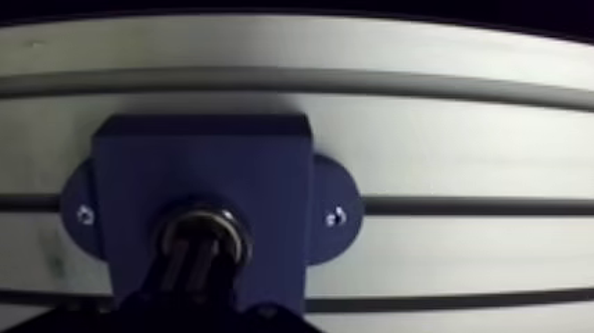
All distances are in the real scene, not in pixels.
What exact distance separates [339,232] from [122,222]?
3.21 inches

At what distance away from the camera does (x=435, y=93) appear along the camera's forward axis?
202 millimetres

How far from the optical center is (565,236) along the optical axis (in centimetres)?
22.5

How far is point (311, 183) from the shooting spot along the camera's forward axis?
7.09 inches

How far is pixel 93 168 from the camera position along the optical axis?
190 mm

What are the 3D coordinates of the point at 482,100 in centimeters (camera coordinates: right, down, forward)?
(7.3, -2.7, 20.1)

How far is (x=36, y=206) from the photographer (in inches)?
8.22

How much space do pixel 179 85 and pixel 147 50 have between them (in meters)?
0.019

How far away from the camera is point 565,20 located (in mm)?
191

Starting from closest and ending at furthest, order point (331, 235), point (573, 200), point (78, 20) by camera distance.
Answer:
point (78, 20) < point (331, 235) < point (573, 200)

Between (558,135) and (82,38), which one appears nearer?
(82,38)

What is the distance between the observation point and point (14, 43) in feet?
0.585

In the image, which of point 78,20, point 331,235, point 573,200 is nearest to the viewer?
point 78,20

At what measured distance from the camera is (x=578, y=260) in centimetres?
23.0

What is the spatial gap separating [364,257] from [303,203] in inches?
2.16

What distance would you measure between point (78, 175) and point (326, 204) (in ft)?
0.316

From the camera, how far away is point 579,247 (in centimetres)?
22.8

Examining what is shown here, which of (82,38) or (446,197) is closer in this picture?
(82,38)

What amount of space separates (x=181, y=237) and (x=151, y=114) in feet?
0.167

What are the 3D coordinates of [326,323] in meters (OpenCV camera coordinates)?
(0.014, 0.072, 0.235)

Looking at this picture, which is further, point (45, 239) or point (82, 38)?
point (45, 239)

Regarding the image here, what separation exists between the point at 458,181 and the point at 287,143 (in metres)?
0.079

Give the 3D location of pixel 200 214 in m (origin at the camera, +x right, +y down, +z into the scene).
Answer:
(-0.032, 0.016, 0.173)
